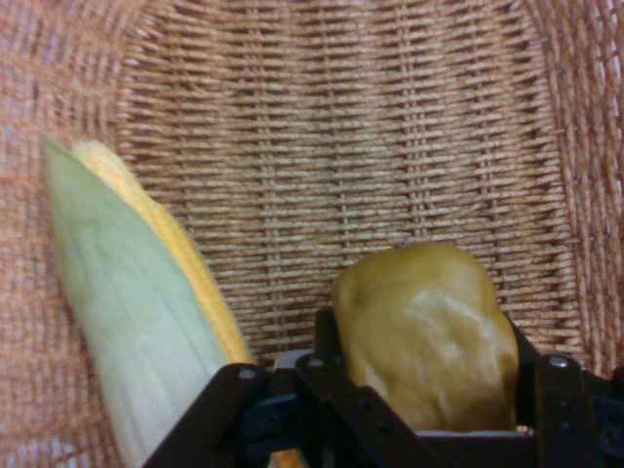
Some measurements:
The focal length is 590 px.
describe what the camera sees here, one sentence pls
A black gripper is holding a yellowish-green pepper-like object over a woven wicker surface, with a partly husked ear of corn lying to the left.
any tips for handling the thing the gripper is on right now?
Grip it gently, since the soft, shiny skin could dent or tear if squeezed hard.
From the camera, how far is the corn at (136, 302)?
197 millimeters
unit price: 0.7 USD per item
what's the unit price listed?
The listed unit price is 0.7 USD per item.
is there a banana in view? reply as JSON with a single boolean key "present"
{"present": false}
How far into the scene is the point at (223, 116), counting from the camera?
243 millimeters
